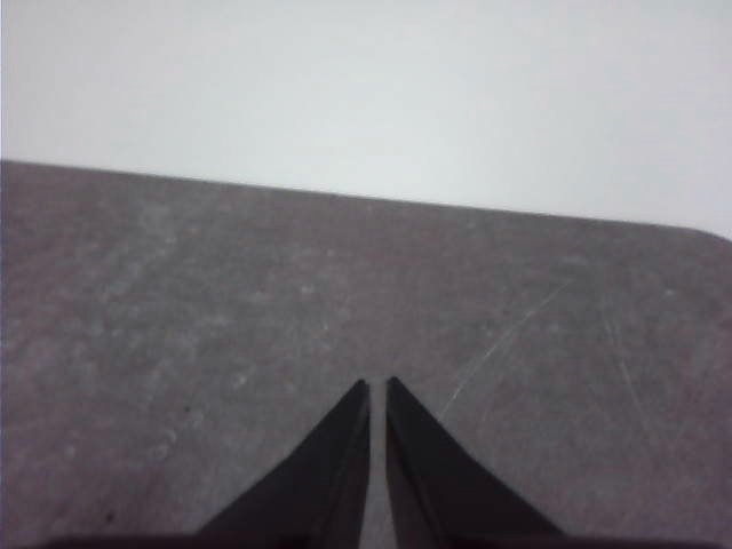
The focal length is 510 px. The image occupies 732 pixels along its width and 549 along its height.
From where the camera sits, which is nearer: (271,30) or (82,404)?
(82,404)

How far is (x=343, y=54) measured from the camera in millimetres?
650

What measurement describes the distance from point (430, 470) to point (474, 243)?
568 millimetres

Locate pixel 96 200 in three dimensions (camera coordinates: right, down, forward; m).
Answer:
(-0.332, -0.086, 0.618)

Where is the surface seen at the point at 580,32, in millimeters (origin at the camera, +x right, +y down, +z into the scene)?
(251, -294, 634)

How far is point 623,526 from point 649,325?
0.26 meters

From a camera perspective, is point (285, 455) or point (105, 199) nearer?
point (285, 455)

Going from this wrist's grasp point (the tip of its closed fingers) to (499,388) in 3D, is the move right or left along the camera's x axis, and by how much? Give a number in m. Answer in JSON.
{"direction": "right", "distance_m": 0.092}

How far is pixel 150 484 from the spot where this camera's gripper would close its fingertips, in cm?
21.5

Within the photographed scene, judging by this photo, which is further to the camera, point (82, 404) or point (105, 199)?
point (105, 199)

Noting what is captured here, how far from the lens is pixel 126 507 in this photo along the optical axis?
0.871 ft

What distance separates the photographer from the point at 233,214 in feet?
2.06

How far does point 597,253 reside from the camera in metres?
0.65

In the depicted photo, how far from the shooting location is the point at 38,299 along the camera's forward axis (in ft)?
1.39

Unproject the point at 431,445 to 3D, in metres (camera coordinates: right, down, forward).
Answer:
(0.010, 0.030, 0.089)

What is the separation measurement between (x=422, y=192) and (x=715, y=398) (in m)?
0.44

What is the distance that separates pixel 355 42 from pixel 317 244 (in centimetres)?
26.5

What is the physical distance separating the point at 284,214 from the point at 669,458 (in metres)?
0.48

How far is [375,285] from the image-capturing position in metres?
0.51

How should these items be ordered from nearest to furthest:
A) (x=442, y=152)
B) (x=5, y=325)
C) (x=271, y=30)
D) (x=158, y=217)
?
(x=5, y=325) → (x=158, y=217) → (x=271, y=30) → (x=442, y=152)

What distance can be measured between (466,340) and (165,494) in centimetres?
25.7

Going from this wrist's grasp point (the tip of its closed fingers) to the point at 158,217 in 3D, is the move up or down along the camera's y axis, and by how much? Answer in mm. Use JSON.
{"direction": "up", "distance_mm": 93}

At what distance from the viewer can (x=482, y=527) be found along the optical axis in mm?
67

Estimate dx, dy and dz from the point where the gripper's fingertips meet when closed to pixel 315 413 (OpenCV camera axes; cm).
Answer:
(-4.1, 6.3, 21.8)

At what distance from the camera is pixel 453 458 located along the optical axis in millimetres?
85

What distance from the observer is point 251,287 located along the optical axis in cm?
47.8

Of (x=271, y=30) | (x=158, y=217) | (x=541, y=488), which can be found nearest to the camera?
(x=541, y=488)
